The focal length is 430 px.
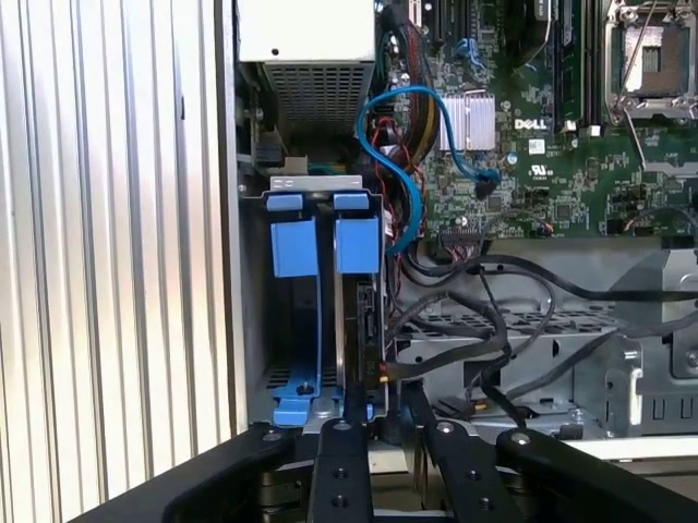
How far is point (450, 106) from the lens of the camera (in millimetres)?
332

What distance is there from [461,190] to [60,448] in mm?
392

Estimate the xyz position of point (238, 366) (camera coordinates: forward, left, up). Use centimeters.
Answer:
(19.9, 5.1, -4.6)

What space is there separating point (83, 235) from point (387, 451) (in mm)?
297

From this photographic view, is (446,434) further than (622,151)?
No

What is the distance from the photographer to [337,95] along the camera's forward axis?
0.24m

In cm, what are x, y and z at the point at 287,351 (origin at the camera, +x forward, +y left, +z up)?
(33.9, 4.8, -6.6)

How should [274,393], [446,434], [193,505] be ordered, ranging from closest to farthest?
[193,505] → [446,434] → [274,393]

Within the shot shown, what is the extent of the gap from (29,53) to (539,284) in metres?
0.46

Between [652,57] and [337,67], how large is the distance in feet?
0.99

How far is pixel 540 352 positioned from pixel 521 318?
0.06 meters

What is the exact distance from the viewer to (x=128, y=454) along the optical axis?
0.36 meters

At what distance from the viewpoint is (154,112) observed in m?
0.35

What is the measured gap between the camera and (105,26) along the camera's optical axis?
0.34 meters

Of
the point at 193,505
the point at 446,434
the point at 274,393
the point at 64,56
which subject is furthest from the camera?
the point at 64,56

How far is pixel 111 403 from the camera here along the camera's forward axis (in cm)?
35.5

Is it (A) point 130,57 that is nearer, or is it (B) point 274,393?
(B) point 274,393

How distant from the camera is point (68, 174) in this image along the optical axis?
34.4 cm

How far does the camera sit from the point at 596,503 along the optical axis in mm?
87

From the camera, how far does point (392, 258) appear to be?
290mm

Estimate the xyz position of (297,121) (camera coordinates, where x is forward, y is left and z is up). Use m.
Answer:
(0.290, 0.034, 0.098)

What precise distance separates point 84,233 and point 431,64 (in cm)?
31.0
